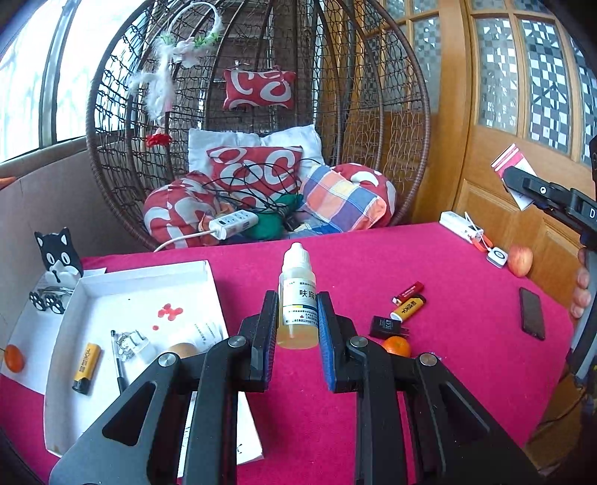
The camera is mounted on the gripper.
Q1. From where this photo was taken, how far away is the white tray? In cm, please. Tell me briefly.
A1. 32.7 cm or so.

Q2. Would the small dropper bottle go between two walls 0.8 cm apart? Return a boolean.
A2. false

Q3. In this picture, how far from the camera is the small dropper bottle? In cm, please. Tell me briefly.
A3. 10.7 cm, roughly.

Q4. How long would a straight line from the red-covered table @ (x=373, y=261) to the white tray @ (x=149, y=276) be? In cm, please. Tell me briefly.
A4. Roughly 43.1 cm.

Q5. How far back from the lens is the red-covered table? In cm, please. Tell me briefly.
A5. That's 46.1 cm.

